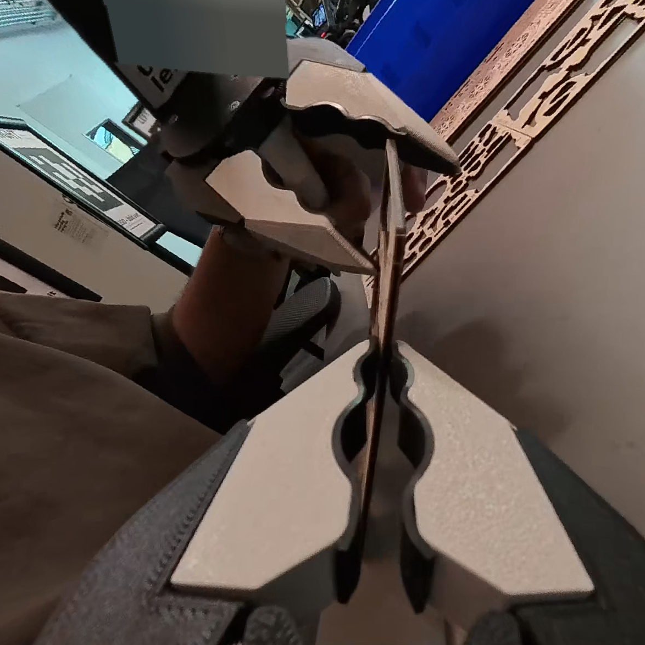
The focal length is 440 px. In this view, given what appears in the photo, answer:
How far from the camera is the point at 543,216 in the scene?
24.6cm

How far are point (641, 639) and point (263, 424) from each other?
0.075 m

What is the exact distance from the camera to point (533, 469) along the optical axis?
0.076 metres

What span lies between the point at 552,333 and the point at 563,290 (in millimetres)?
24

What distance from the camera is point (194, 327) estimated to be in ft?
1.292

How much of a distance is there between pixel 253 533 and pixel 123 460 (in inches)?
10.71

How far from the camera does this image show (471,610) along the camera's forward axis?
61mm

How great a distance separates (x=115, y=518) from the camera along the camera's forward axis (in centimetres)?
27.3

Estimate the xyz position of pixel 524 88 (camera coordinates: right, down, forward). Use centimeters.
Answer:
(16.6, -18.5, 36.4)

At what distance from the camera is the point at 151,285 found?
3772 mm

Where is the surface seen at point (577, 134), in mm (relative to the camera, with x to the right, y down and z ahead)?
(156, -113, 266)

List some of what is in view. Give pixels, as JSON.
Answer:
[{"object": "sheet", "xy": [386, 254]}]

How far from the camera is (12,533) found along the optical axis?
24.7 cm

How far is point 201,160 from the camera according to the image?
0.236 m
